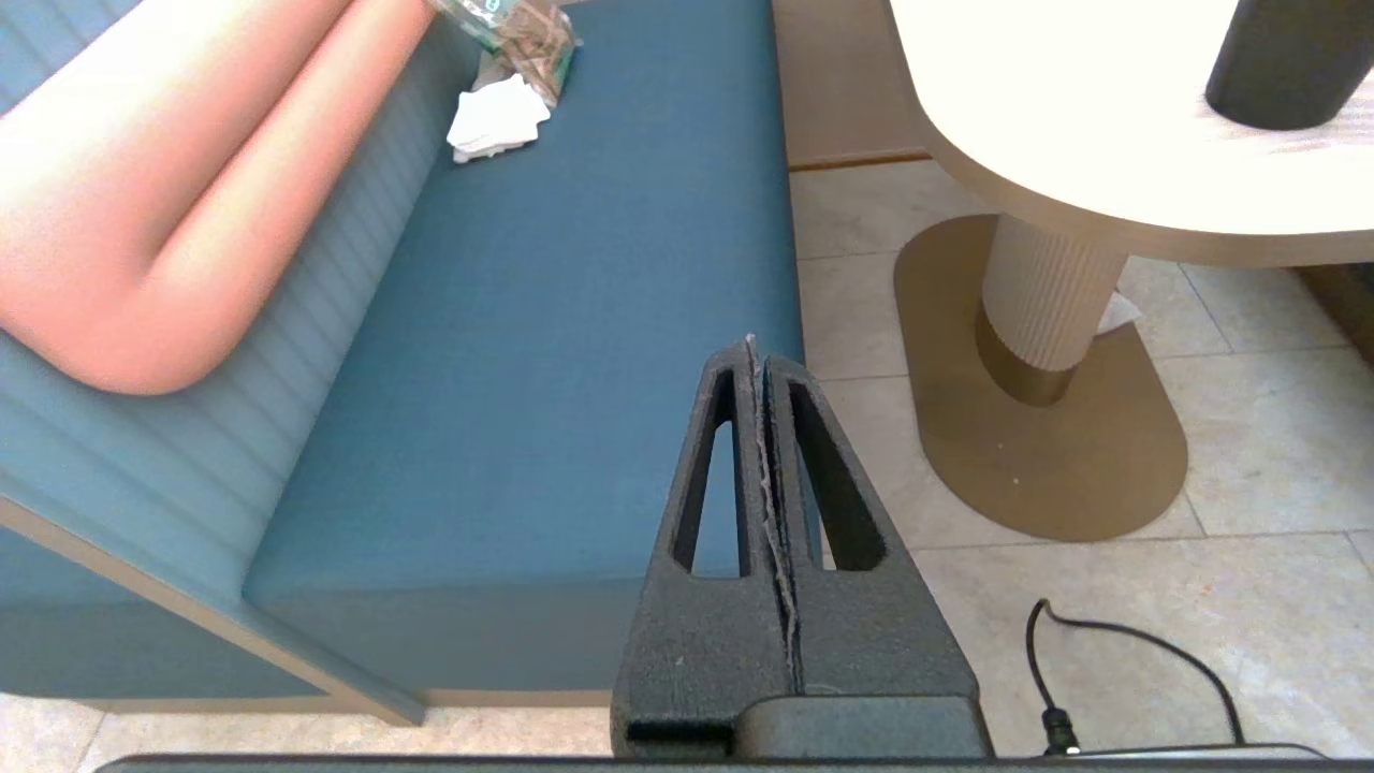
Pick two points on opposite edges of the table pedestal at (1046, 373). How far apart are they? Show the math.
Physical span ≈ 38.1 cm
Opposite edges: (917, 416), (1141, 343)
Span in pixels = √((1141 - 917)² + (416 - 343)²) = 236 px
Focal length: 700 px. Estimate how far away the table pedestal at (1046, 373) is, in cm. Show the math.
Distance from the camera = focal length · physical span / span in pixels = 700 · 38.1 / 236 = 113.0 cm
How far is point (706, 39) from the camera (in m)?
1.197
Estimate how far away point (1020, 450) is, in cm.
102.1
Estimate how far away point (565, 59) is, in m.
1.190
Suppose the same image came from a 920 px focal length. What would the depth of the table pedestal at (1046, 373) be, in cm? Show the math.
Distance from the camera = focal length · physical span / span in pixels = 920 · 38.1 / 236 = 148.5 cm
